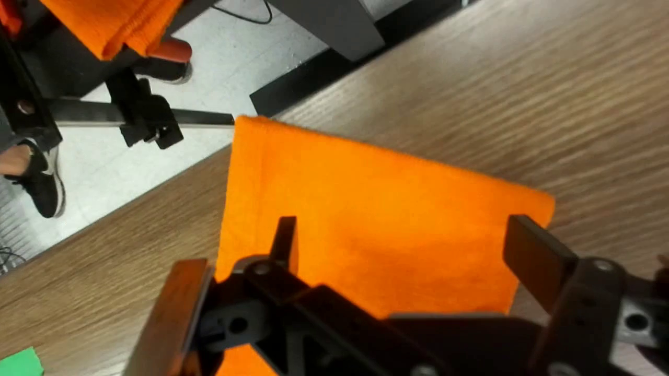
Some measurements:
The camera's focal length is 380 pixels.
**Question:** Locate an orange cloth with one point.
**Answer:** x=365, y=208

